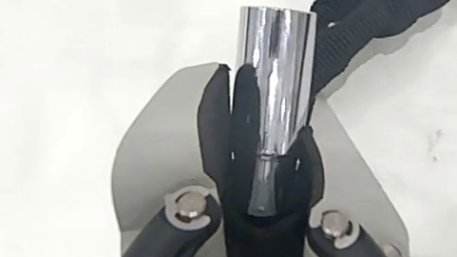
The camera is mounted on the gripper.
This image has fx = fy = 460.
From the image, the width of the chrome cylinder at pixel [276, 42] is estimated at 1.9 centimetres.
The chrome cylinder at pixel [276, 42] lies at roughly 11.2 centimetres from the camera.
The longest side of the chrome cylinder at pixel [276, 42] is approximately 4.9 centimetres.
